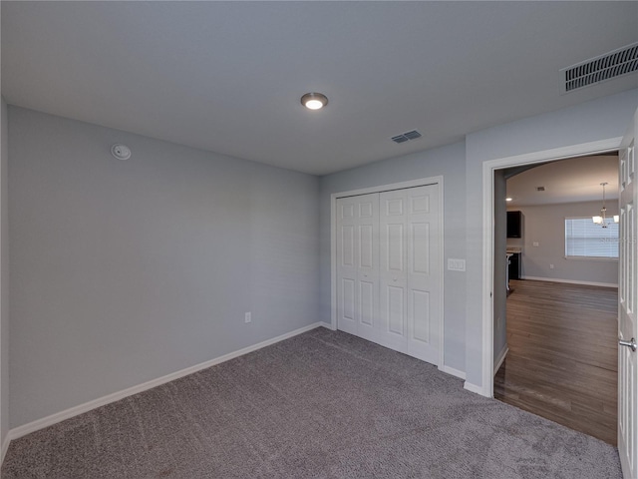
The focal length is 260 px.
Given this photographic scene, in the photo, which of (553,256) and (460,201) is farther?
(553,256)

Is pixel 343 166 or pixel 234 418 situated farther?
pixel 343 166

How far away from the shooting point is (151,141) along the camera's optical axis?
2.56m

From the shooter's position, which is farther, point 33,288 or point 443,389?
point 443,389

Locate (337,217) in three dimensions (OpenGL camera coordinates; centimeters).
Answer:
(29, 35, -406)

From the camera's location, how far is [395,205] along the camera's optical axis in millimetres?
3350

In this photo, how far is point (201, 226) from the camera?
2904mm

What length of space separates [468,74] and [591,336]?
449 centimetres

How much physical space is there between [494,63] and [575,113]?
101 cm

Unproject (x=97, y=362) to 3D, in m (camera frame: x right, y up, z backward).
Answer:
(-1.91, -1.06, -2.26)

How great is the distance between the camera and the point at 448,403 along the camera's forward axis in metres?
2.28

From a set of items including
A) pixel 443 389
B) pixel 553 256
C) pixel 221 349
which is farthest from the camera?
pixel 553 256

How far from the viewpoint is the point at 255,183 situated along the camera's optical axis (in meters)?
3.41

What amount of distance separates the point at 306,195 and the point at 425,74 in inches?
104

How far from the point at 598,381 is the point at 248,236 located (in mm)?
4044

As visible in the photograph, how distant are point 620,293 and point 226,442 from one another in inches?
115

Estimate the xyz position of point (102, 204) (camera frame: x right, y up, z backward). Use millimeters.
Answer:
(-1887, 308, -2281)

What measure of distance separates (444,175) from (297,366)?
8.71 ft

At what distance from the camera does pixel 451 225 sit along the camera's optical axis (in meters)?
2.81

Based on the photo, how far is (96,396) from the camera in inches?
88.8

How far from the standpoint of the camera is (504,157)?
7.41ft

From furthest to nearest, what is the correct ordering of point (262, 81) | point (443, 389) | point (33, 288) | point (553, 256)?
point (553, 256) > point (443, 389) > point (33, 288) > point (262, 81)

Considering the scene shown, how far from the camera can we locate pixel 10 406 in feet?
6.23
